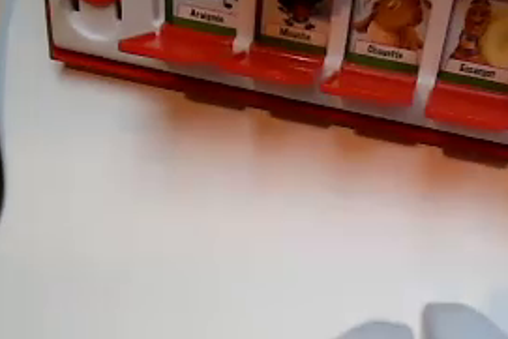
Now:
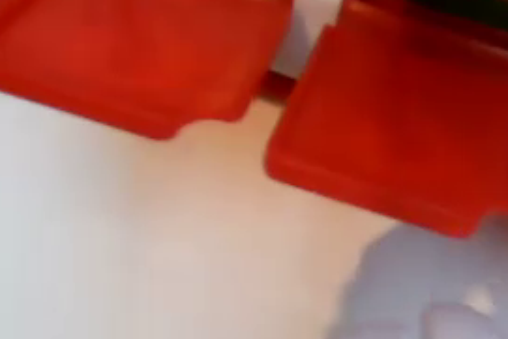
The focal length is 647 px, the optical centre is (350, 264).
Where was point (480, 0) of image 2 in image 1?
[303, 45]
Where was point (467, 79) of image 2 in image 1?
[297, 64]
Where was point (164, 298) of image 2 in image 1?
[178, 198]
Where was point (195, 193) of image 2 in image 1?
[194, 151]
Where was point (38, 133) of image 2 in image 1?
[123, 132]
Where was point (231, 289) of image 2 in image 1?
[211, 192]
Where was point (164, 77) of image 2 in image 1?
[184, 54]
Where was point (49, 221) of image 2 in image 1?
[125, 168]
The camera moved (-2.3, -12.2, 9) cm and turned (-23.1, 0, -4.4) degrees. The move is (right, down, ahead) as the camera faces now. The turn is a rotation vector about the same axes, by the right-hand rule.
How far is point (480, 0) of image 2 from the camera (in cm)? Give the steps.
In image 1: (303, 45)
Lens distortion: small
Corrected for the turn = (303, 45) rotated by (23.1, 0, 4.4) degrees = (324, -319)
Parallax in y = -319 − 0 = -319 px
Pixels from centre = -319 − 264 = -583 px
Depth = (focal length × move down − pixels from centre × move ahead) / parallax = (647 × (-12.2) − (-583) × 9) / (-319) = (-7893.4 − (-5247)) / (-319) = -2646.4 / (-319) = 8.3 cm
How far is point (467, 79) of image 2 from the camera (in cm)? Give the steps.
In image 1: (297, 64)
Lens distortion: small
Corrected for the turn = (297, 64) rotated by (23.1, 0, 4.4) degrees = (315, -289)
Parallax in y = -289 − 79 = -368 px
Pixels from centre = -289 − 264 = -553 px
Depth = (focal length × move down − pixels from centre × move ahead) / parallax = (647 × (-12.2) − (-553) × 9) / (-368) = (-7893.4 − (-4977)) / (-368) = -2916.4 / (-368) = 7.9 cm
